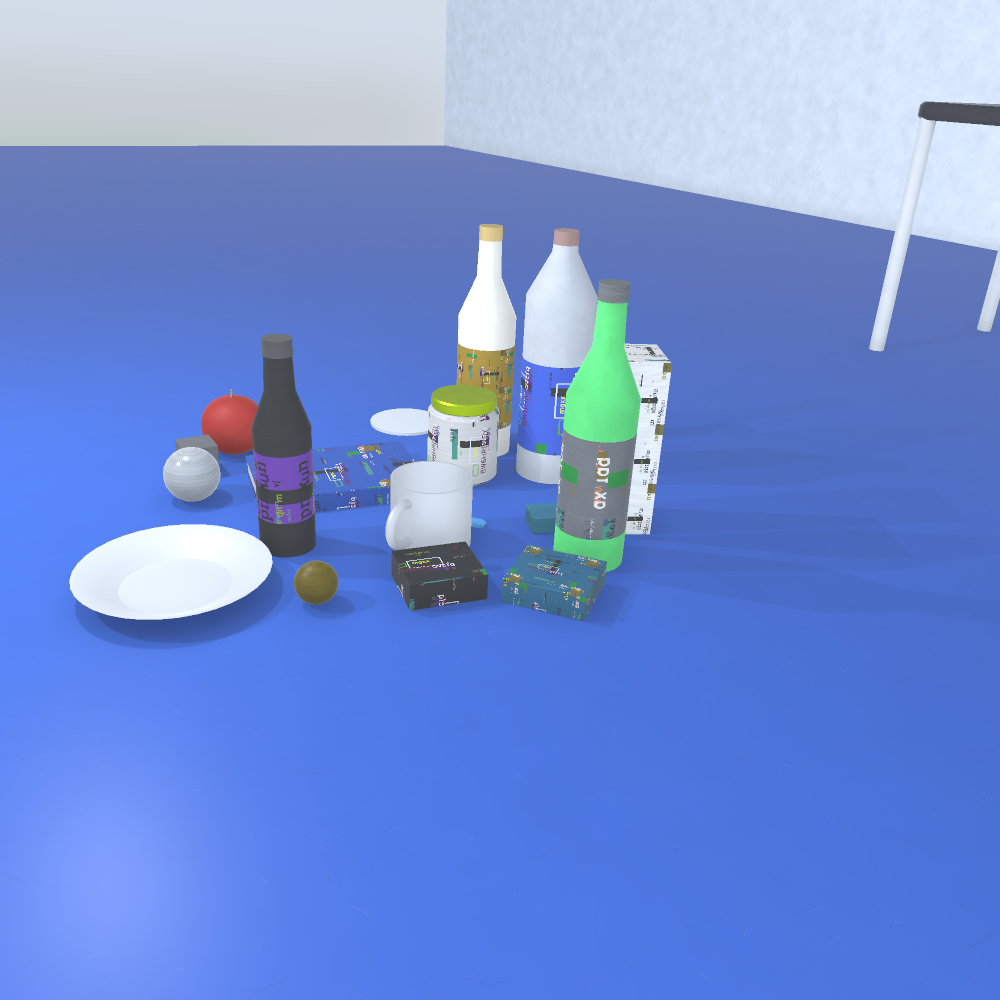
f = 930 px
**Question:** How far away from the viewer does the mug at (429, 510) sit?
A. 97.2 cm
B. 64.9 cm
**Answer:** A.

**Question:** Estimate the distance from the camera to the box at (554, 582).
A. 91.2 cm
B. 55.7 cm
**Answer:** A.

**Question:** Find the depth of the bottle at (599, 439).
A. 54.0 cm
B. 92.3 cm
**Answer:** B.

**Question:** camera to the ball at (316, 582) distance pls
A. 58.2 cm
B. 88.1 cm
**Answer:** B.

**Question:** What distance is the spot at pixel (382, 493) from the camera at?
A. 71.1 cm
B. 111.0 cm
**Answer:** B.

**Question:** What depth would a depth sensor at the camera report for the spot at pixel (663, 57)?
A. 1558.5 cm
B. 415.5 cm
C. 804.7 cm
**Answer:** B.

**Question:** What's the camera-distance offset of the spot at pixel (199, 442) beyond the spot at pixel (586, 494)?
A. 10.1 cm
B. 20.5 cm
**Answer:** B.

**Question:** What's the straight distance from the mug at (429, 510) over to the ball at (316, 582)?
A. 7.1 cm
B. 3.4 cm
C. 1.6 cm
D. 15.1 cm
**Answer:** D.

